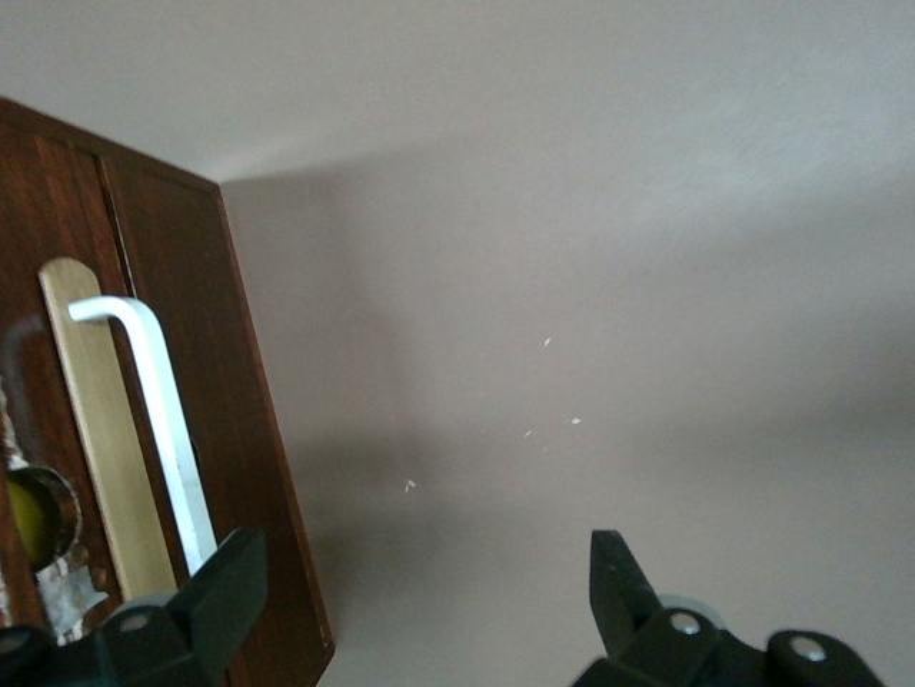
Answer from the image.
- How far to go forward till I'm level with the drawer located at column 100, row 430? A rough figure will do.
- 7 centimetres
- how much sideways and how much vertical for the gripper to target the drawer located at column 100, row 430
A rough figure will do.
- left: 15 centimetres, up: 2 centimetres
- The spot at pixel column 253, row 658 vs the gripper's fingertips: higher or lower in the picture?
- lower
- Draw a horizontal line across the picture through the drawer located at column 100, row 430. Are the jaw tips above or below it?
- below
